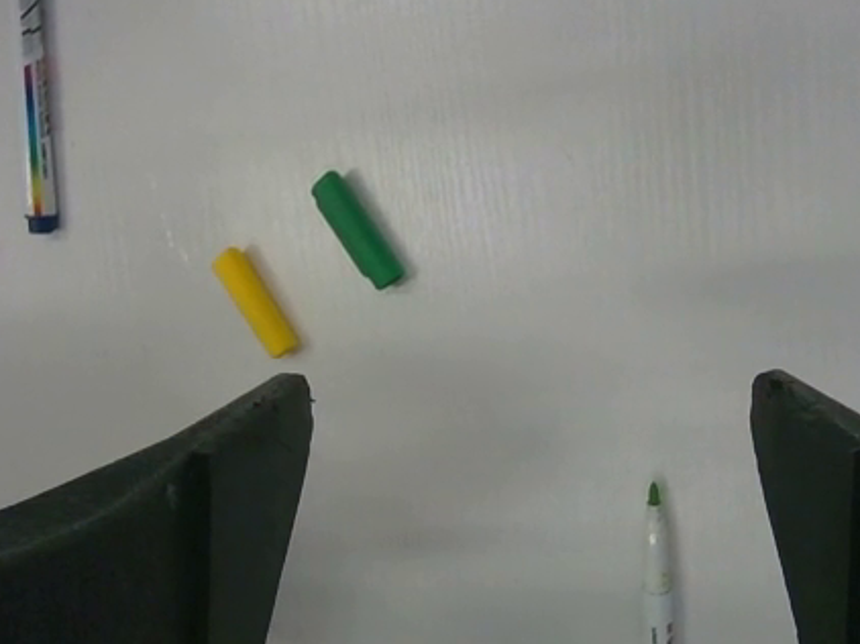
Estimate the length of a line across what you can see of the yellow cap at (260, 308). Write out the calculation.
Physical size ≈ 4.2 cm
Endpoints: (224, 254), (289, 352)
Size in the image = √((289 − 224)² + (352 − 254)²) = 118 px
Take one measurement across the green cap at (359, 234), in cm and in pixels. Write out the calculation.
Physical size ≈ 4.2 cm
Endpoints: (321, 178), (392, 283)
Size in the image = √((392 − 321)² + (283 − 178)²) = 127 px
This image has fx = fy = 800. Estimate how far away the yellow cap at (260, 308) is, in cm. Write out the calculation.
Depth = focal length × physical size / size in the image = 800 × 4.2 / 118 = 28.5 cm
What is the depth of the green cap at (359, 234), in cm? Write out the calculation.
Depth = focal length × physical size / size in the image = 800 × 4.2 / 127 = 26.5 cm
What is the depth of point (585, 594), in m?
0.272
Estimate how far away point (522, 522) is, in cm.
27.4
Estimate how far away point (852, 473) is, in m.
0.102
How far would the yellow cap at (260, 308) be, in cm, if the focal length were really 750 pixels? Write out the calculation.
Depth = focal length × physical size / size in the image = 750 × 4.2 / 118 = 26.7 cm
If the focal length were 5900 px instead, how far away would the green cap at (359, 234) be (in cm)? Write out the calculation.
Depth = focal length × physical size / size in the image = 5900 × 4.2 / 127 = 195.1 cm
